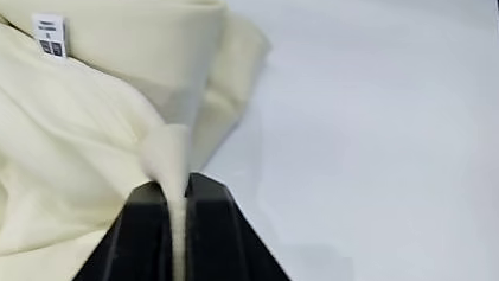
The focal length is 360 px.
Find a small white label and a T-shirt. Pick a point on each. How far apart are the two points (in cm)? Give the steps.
Small white label: at (50, 33), depth ≈ 13.4 cm
T-shirt: at (43, 151), depth ≈ 11.5 cm
Gap in the image plane ≈ 4.6 cm
Depth gap = 13.4 - 11.5 = 1.9 cm
Total distance = √(gap in the image plane² + depth gap²) = √(4.6² + 1.9²) = 5.0 cm
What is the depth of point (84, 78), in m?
0.126
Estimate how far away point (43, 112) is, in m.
0.119
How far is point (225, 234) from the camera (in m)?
0.068
